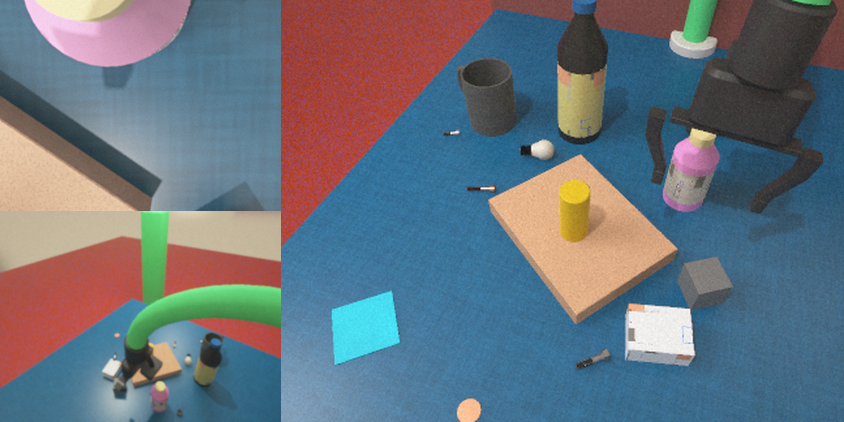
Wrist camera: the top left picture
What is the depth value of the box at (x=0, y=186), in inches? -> roughly 8.2 inches
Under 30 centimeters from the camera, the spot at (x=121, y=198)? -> yes
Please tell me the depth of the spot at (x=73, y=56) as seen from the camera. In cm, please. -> roughly 13.4 centimeters
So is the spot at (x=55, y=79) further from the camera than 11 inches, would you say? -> no
